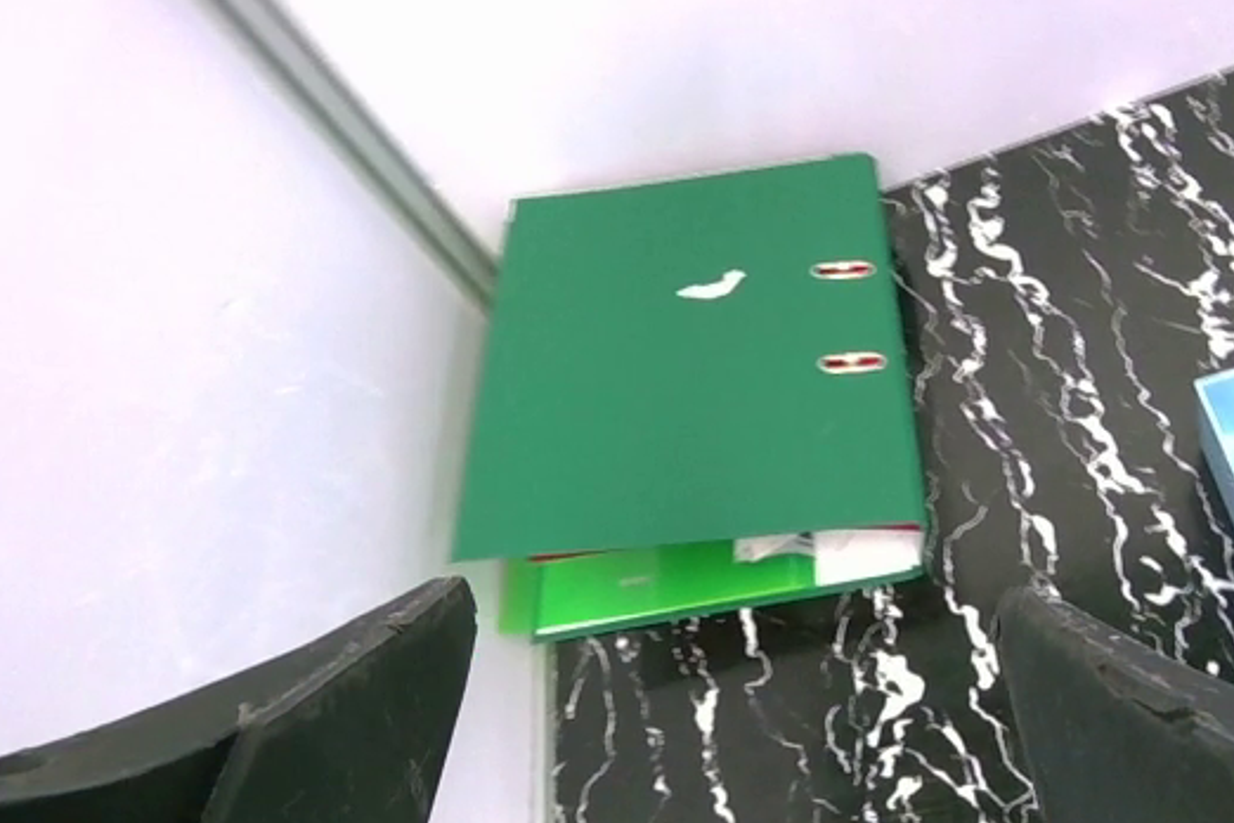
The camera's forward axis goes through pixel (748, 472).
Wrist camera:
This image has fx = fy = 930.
**Question:** Write the position of the green binder relative to the camera as x, y, z, in m, using the axes x right, y down, z forward.
**Answer:** -0.035, -0.067, 0.601

